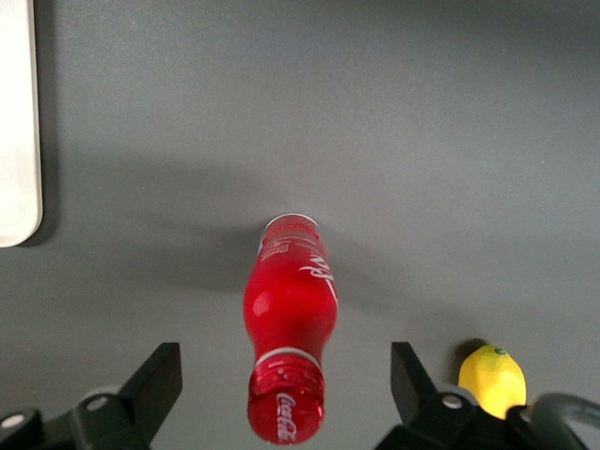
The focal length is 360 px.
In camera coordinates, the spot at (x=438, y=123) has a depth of 27.3 centimetres.
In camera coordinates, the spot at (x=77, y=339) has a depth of 31.6 centimetres.
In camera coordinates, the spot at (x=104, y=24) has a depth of 24.8 centimetres.
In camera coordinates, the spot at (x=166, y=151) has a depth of 27.3 centimetres.
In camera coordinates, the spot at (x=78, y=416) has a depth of 9.2 centimetres.
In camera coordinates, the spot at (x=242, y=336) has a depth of 31.9 centimetres.
